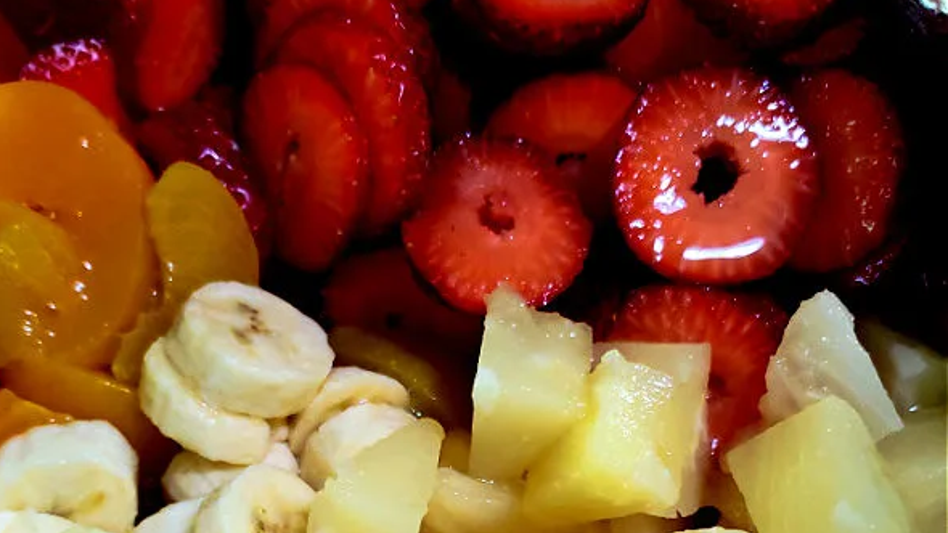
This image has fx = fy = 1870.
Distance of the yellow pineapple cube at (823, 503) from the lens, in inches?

10.2 inches.

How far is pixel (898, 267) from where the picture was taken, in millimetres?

314 millimetres from the camera.

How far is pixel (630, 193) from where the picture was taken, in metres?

It's 0.300 metres away.

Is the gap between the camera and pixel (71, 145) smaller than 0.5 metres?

yes

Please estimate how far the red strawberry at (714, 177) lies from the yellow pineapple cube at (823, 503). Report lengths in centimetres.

Close to 6.8 centimetres.

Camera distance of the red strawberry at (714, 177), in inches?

I'd say 11.9 inches.

